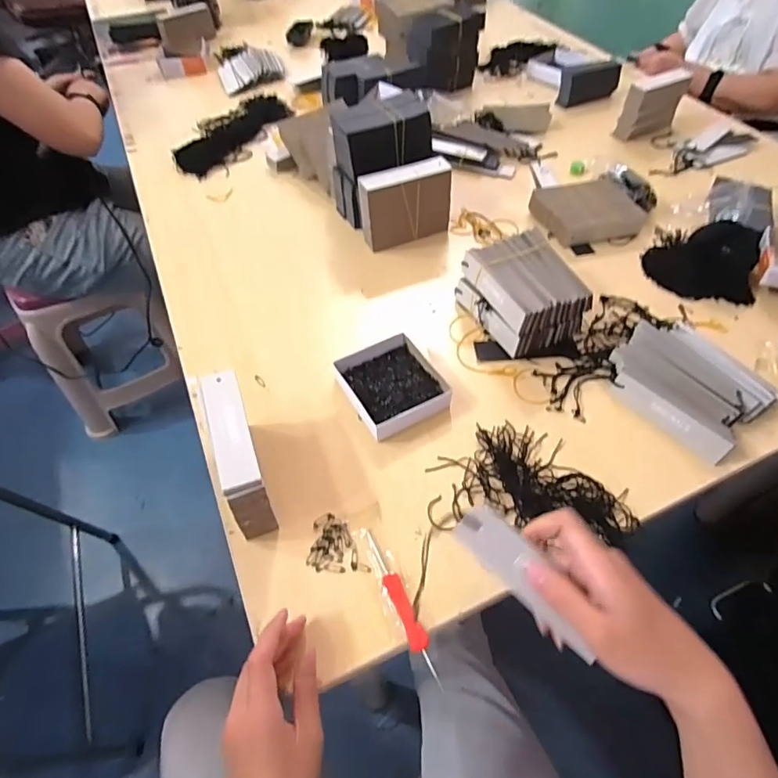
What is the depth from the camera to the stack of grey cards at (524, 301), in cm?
59.4
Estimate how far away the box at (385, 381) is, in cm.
55.2
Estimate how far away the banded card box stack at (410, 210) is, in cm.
68.8
